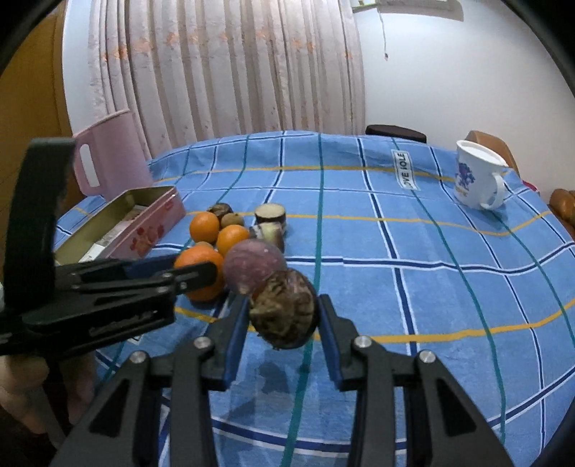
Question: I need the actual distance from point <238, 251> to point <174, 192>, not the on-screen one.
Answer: 19.5cm

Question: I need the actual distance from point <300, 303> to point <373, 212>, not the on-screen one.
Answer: 20.6cm

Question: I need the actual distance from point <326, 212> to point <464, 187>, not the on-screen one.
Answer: 24.8cm

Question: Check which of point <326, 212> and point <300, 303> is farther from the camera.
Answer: Point <326, 212>

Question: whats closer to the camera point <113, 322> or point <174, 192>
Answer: Point <113, 322>

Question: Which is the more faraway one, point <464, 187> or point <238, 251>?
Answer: Point <464, 187>

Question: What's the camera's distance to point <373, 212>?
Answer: 26.1cm

